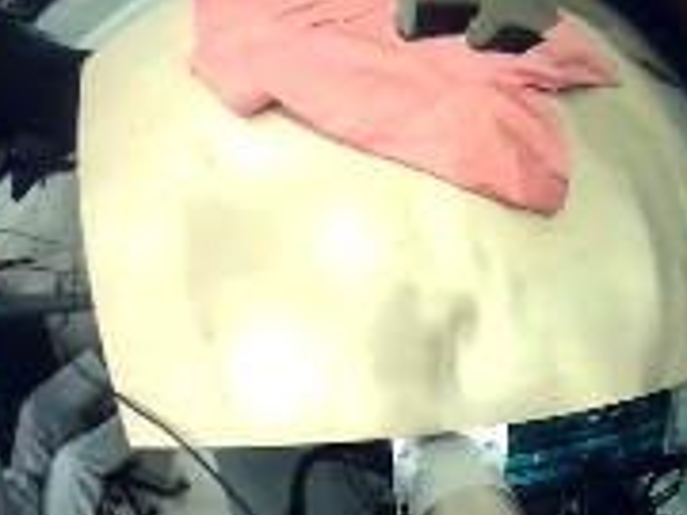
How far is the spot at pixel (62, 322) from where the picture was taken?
114.9 cm
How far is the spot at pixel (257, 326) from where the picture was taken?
28.2 cm
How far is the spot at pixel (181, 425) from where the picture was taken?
26.9 cm
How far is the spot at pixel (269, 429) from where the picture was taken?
26.0 cm
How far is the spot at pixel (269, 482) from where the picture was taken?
39.1 cm
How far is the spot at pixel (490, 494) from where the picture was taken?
15.8 cm
